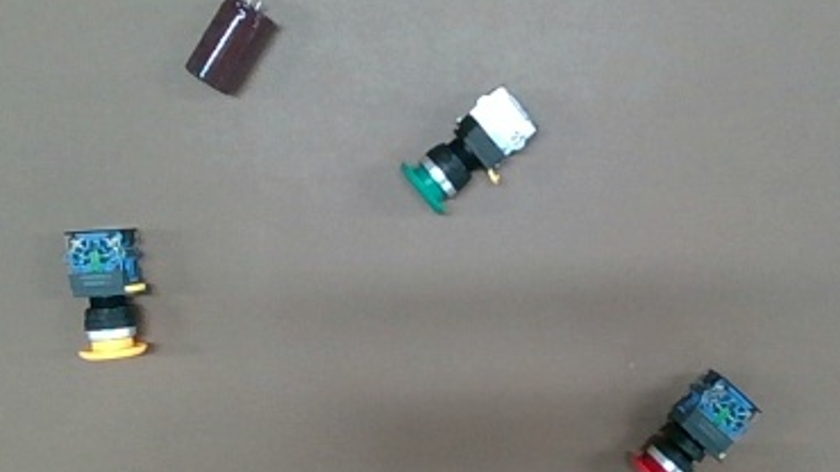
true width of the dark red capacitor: 3.2 centimetres
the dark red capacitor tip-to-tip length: 5.3 centimetres
